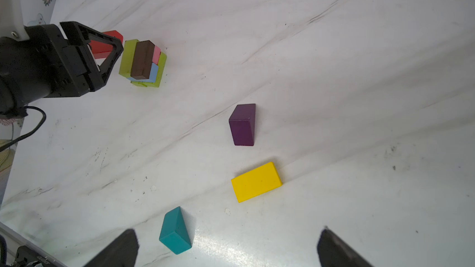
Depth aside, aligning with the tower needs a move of 0.13 m left and 0.05 m up.
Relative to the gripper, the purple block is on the right.
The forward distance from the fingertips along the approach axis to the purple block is 0.16 m.
